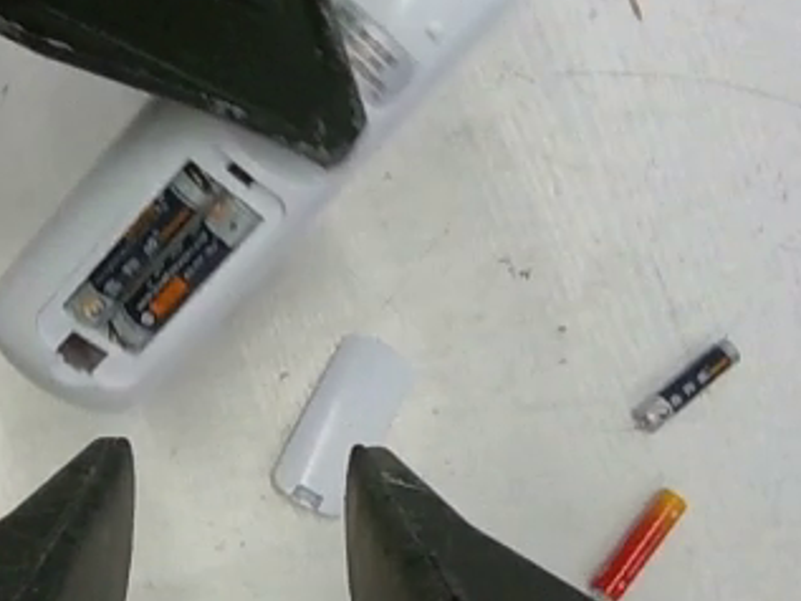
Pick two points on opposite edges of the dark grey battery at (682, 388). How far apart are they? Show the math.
Physical size ≈ 4.4 cm
Edges: (641, 425), (732, 345)
Apparent size = √((732 - 641)² + (425 - 345)²) = 121 px
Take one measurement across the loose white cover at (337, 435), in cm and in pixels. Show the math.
Physical size ≈ 6.3 cm
Edges: (298, 507), (386, 345)
Apparent size = √((386 - 298)² + (507 - 345)²) = 184 px
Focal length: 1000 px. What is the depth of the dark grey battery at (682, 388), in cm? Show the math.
Depth = focal length · physical size / apparent size = 1000 · 4.4 / 121 = 36.4 cm
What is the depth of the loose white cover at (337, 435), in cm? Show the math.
Depth = focal length · physical size / apparent size = 1000 · 6.3 / 184 = 34.2 cm
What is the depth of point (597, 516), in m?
0.345
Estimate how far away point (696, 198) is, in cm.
36.3
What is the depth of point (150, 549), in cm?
33.2
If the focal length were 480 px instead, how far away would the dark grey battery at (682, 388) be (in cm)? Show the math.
Depth = focal length · physical size / apparent size = 480 · 4.4 / 121 = 17.5 cm
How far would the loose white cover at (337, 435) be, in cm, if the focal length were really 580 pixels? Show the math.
Depth = focal length · physical size / apparent size = 580 · 6.3 / 184 = 19.9 cm
